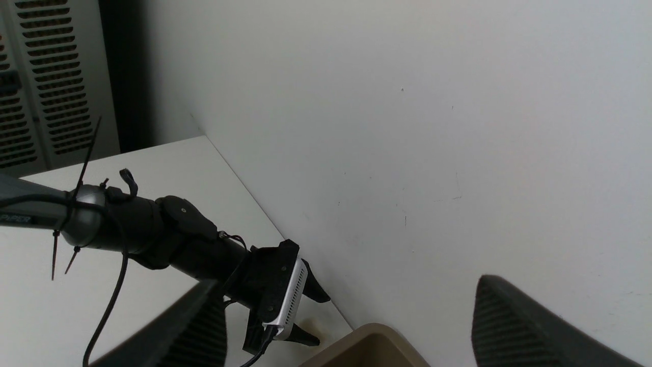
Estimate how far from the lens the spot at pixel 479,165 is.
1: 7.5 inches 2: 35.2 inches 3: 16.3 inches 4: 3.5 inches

3: 16.3 inches

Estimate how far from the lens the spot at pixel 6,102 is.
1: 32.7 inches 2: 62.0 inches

1: 32.7 inches

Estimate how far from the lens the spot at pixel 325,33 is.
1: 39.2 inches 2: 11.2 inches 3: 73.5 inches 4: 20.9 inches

4: 20.9 inches

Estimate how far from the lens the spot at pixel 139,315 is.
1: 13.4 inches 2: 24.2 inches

2: 24.2 inches

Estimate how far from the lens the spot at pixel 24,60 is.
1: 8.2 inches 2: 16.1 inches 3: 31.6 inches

3: 31.6 inches

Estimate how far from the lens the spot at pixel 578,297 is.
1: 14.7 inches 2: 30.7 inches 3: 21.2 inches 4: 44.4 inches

1: 14.7 inches

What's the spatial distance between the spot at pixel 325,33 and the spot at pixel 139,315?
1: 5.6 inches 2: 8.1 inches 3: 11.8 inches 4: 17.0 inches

4: 17.0 inches

